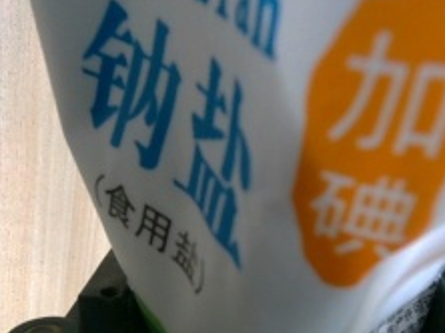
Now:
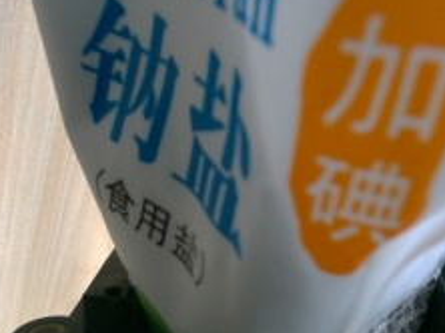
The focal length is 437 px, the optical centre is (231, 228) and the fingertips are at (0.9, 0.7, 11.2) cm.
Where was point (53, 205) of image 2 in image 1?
[83, 228]
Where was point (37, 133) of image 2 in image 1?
[61, 158]
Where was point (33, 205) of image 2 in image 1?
[64, 231]
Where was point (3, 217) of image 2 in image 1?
[36, 245]
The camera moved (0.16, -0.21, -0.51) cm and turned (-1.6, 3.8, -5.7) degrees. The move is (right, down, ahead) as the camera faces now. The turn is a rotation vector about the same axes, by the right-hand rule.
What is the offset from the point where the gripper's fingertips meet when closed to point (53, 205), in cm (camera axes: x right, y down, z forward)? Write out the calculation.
Match in image 1: (83, 228)
Lens distortion: small
Corrected for the turn = (83, 228) rotated by (1.6, -3.8, 5.7) degrees = (51, 199)
Disparity in y = 199 − 205 = -6 px, too small to triangulate
Depth ≈ 20.6 cm
Right of the camera = (x − centre x) × depth ÷ focal length = (53 − 231) × 20.6 ÷ 437 = -8.4 cm
Down from the camera = (y − centre y) × depth ÷ focal length = (205 − 228) × 20.6 ÷ 437 = -1.1 cm
From the fingertips = (right, down, depth) − fingertips = (-8.4, -1.1, 20.6) − (0.9, 0.7, 11.2) = (-9.3, -1.8, 9.4) cm
Between the fingers? no
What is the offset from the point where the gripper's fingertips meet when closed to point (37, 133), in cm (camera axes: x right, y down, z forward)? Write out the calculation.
Match in image 1: (61, 158)
Lens distortion: small
Corrected for the turn = (61, 158) rotated by (1.6, -3.8, 5.7) degrees = (34, 125)
Disparity in y = 125 − 133 = -8 px, too small to triangulate
Depth ≈ 18.5 cm
Right of the camera = (x − centre x) × depth ÷ focal length = (37 − 231) × 18.5 ÷ 437 = -8.2 cm
Down from the camera = (y − centre y) × depth ÷ focal length = (133 − 228) × 18.5 ÷ 437 = -4.0 cm
From the fingertips = (right, down, depth) − fingertips = (-8.2, -4.0, 18.5) − (0.9, 0.7, 11.2) = (-9.1, -4.7, 7.3) cm
Between the fingers? no
